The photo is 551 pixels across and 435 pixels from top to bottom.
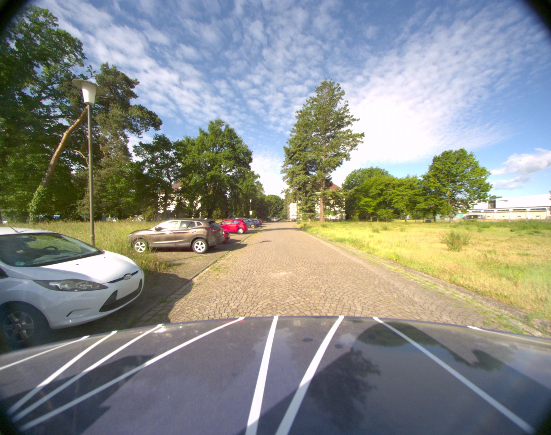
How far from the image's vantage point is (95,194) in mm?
22124

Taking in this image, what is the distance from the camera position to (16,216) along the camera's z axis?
119 ft

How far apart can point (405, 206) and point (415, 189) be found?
4.50 meters

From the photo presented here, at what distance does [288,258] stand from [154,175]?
33.1m

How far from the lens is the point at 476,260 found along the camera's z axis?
267 inches

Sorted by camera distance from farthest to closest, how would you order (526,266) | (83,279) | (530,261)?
(530,261)
(526,266)
(83,279)

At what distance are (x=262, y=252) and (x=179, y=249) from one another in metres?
3.71

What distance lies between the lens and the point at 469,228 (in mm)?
19315

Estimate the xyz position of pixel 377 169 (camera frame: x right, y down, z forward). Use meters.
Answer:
(31.32, -15.48, 60.25)

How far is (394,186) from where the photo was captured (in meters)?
43.0

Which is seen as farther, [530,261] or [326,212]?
[326,212]

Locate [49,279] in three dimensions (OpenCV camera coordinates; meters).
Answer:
(-3.21, 0.85, 2.74)

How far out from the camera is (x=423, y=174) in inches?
1330

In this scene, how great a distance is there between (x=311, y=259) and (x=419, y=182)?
36.7m

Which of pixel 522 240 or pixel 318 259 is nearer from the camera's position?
pixel 318 259

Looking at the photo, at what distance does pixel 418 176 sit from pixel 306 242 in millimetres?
39557

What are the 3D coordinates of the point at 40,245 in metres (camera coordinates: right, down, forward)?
(-4.23, 0.47, 3.46)

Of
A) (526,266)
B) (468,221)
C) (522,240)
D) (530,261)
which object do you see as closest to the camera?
(526,266)

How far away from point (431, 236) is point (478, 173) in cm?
2100

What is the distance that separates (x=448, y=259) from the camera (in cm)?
718

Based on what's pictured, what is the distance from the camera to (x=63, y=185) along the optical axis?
23.4m

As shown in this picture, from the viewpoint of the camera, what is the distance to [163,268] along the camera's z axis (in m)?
6.32

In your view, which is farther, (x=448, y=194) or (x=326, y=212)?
(x=326, y=212)
